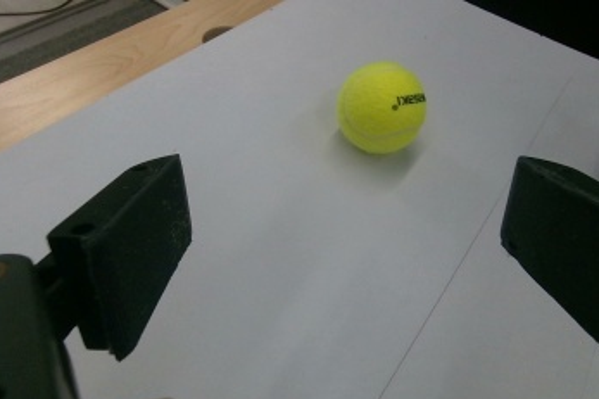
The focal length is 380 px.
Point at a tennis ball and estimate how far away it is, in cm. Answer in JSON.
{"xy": [382, 102], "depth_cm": 25.2}
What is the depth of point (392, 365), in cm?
20.9
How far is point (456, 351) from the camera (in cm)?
21.8
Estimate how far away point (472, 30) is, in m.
0.43
